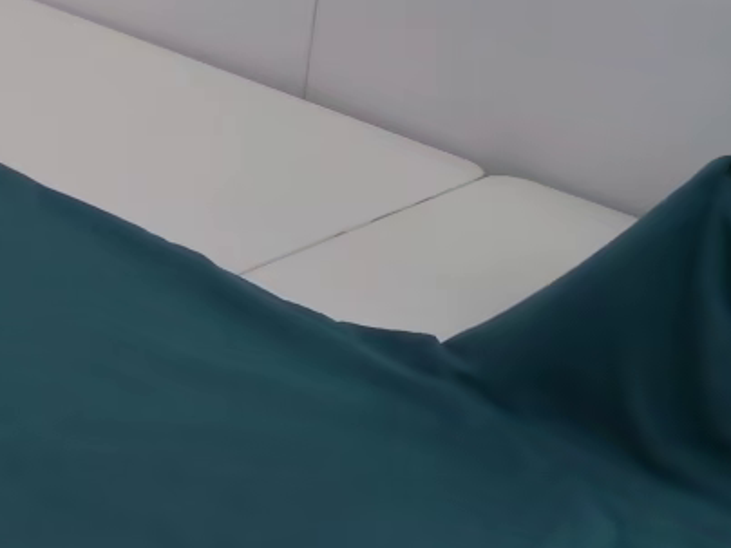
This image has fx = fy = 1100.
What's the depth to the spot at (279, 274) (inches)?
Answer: 23.9
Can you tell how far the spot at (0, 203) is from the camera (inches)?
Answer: 24.3
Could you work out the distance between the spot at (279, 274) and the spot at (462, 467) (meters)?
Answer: 0.197
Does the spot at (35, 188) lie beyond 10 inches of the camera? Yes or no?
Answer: yes
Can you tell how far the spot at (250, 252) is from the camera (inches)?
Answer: 24.7
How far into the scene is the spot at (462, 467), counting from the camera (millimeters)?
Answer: 449
